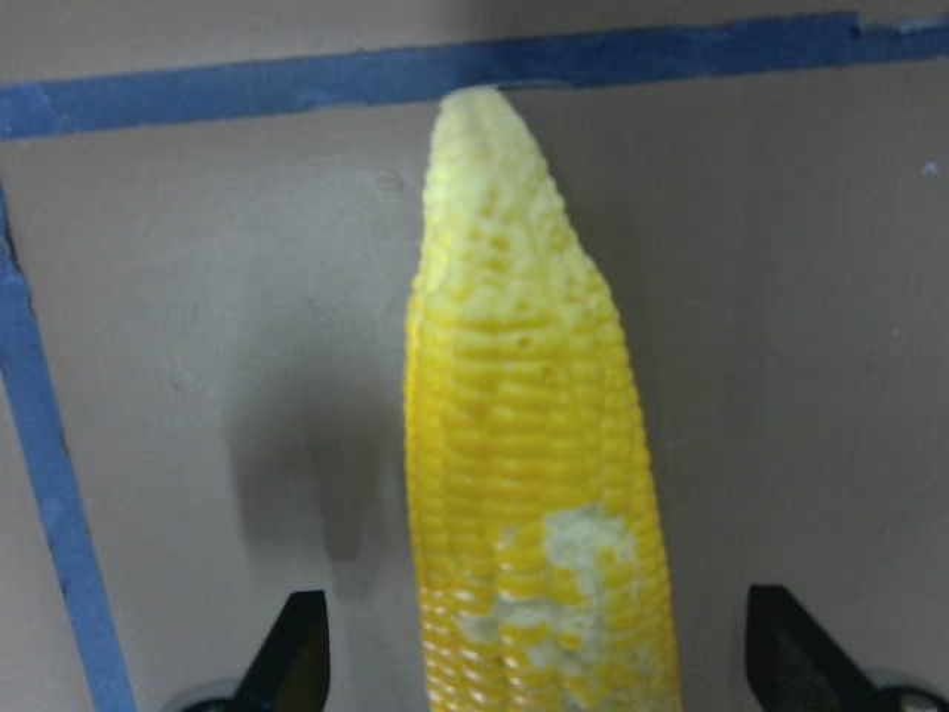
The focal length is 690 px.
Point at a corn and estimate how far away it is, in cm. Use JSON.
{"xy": [541, 574], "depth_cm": 11.8}
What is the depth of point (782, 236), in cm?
13.7
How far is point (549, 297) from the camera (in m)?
0.115
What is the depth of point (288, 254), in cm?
13.4
